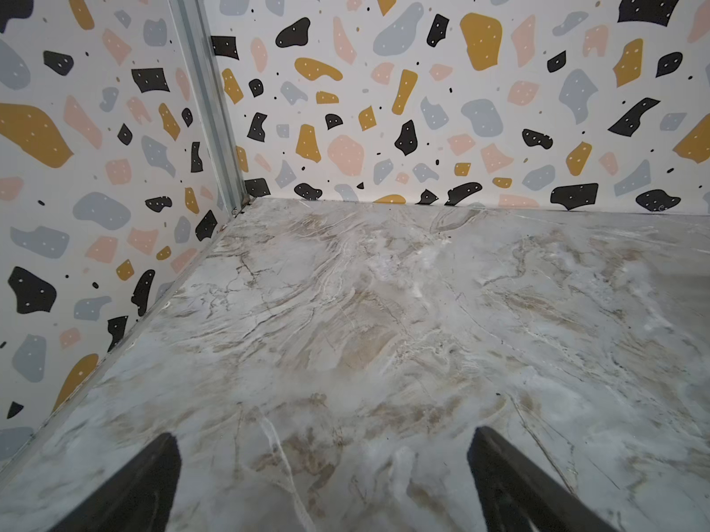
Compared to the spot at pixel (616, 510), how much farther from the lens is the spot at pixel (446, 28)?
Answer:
Around 0.206 meters.
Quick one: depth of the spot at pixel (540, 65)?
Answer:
Around 0.392 meters.
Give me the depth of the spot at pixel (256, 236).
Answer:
Around 0.397 meters.
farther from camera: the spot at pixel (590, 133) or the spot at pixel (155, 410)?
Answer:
The spot at pixel (590, 133).
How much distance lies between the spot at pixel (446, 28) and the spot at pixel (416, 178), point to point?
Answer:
Around 0.172 meters.
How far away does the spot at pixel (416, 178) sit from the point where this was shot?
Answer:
Around 0.483 meters.
